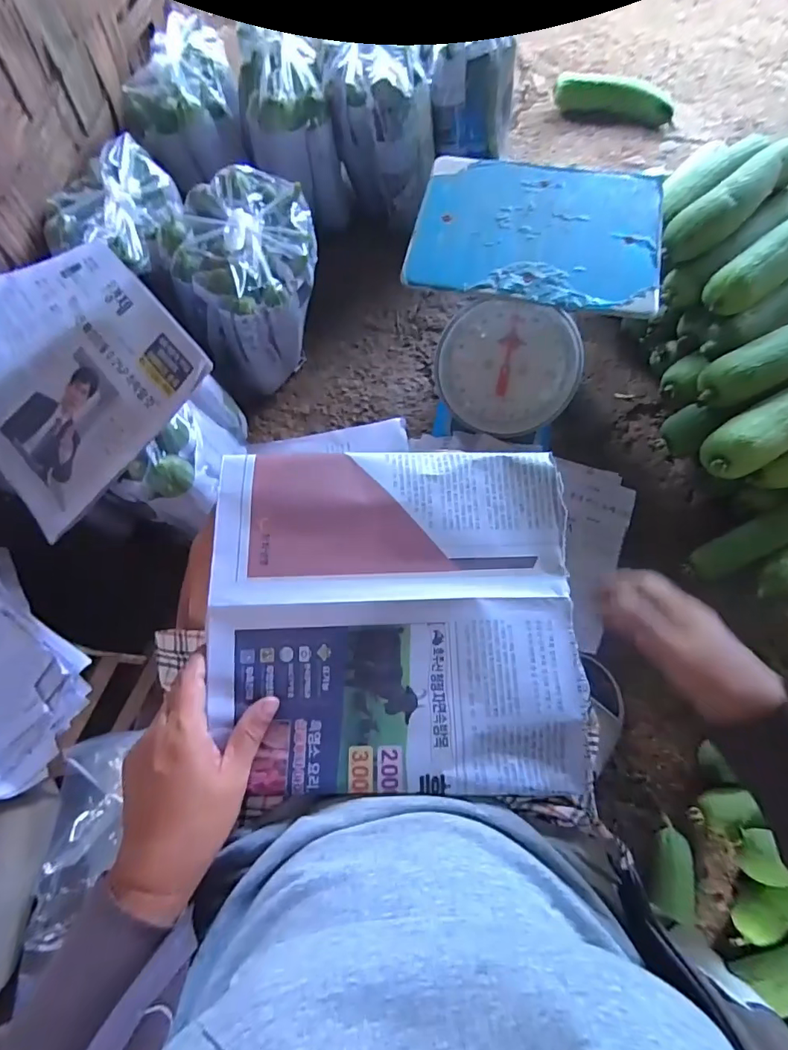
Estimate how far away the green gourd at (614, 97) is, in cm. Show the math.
Opposite edges: (553, 91), (674, 108)
Physical size: about 27.8 cm
Size in pixels = sqrt((674 - 553)^2 + (108 - 91)^2) = 122 px
Focal length: about 480 px
Depth = focal length * physical size / size in pixels = 480 * 27.8 / 122 = 109.4 cm
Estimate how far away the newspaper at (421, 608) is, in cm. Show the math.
Opposite edges: (206, 634), (575, 634)
Physical size: about 27.8 cm
Size in pixels = 575 - 206 = 369 px
Depth = focal length * physical size / size in pixels = 480 * 27.8 / 369 = 36.2 cm
